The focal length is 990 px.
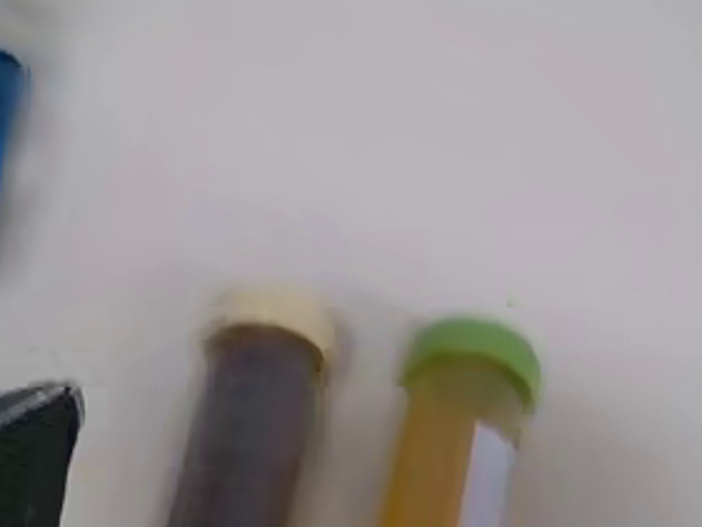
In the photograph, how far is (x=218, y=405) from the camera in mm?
230

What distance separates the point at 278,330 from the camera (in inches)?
9.51

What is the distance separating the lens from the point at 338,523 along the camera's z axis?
0.768 feet

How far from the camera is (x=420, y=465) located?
0.22 meters

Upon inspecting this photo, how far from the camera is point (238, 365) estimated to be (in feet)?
0.78

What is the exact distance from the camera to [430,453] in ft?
0.73

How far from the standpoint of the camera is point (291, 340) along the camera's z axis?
24.0cm

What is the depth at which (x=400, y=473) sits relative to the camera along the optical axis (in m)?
0.22
